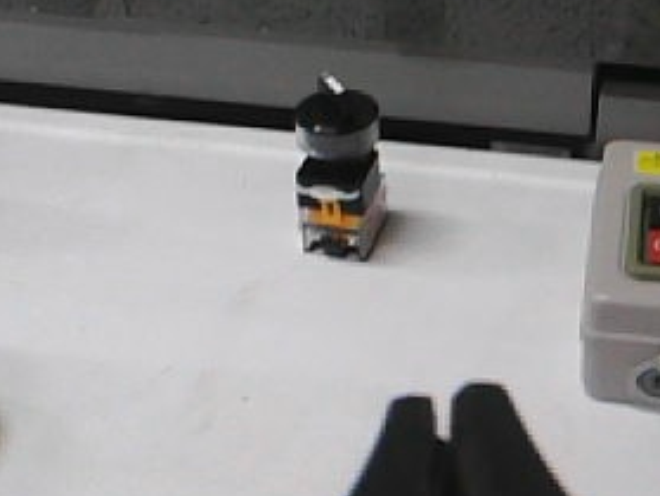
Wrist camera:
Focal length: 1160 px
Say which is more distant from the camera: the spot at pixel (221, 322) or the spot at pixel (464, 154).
spot at pixel (464, 154)

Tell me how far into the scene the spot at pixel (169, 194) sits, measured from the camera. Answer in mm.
546

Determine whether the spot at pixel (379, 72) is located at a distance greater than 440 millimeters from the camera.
yes

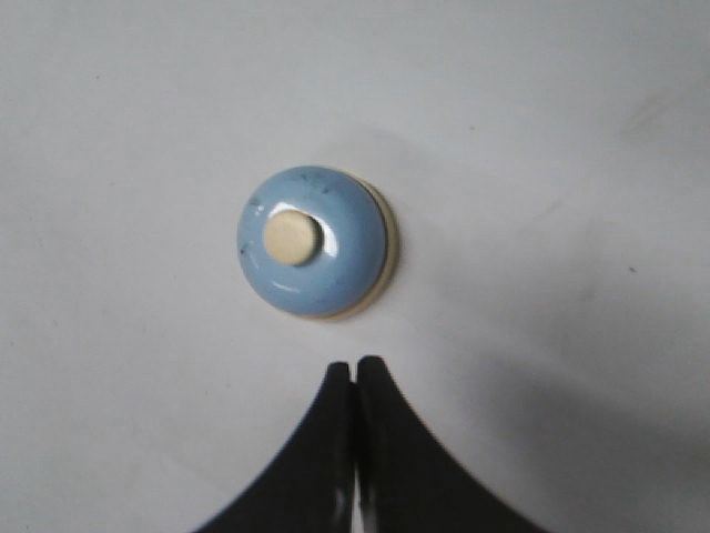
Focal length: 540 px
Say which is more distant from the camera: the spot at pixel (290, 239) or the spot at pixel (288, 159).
spot at pixel (288, 159)

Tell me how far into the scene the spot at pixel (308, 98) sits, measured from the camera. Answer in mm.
245

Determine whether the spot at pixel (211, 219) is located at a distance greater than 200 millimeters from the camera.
yes

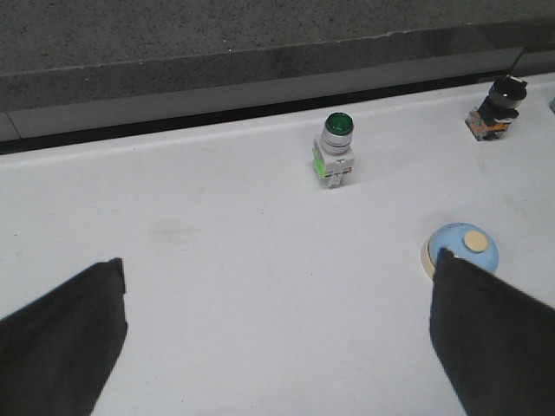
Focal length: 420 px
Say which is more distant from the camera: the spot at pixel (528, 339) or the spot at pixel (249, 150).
spot at pixel (249, 150)

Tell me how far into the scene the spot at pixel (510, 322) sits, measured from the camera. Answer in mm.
79

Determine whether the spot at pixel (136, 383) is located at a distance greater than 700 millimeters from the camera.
no

